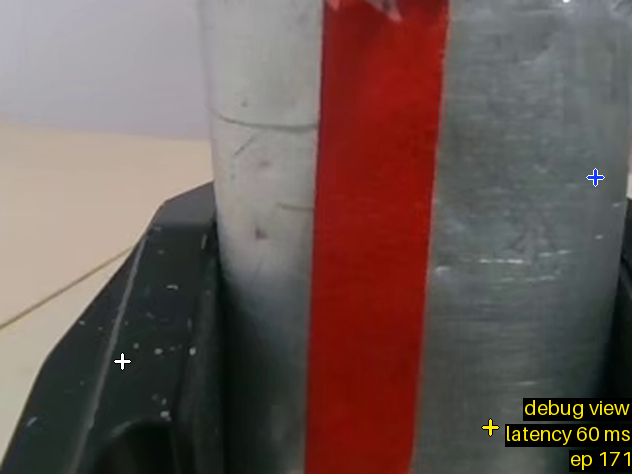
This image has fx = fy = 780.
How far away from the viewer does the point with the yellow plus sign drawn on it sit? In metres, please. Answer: 0.067 m
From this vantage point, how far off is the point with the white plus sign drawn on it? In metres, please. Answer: 0.062 m
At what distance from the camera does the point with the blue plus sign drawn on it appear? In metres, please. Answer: 0.063 m
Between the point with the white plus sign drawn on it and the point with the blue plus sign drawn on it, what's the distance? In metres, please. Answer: 0.041 m
